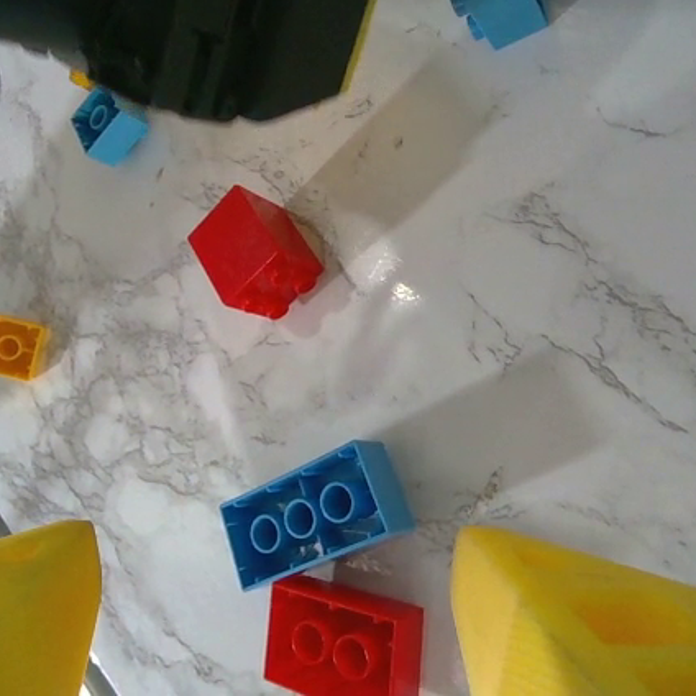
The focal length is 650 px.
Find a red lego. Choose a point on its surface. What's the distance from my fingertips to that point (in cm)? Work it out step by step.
Where the fingertips would meet: pixel (276, 556), depth ≈ 9.3 cm
Red lego: pixel (342, 639), depth ≈ 20.2 cm
Forward = object depth - fingertip depth = 20.2 - 9.3 = 10.9 cm
Right of the fingertips ≈ 2.1 cm
Down from the fingertips ≈ 6.8 cm
Total distance = sqrt(forward^2 + right^2 + down^2) = sqrt(10.9^2 + 2.1^2 + 6.8^2) = 13.0 cm
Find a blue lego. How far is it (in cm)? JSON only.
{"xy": [314, 512], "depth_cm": 21.6}
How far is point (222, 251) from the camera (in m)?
0.252
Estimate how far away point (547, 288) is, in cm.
20.7
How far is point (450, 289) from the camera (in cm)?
22.6
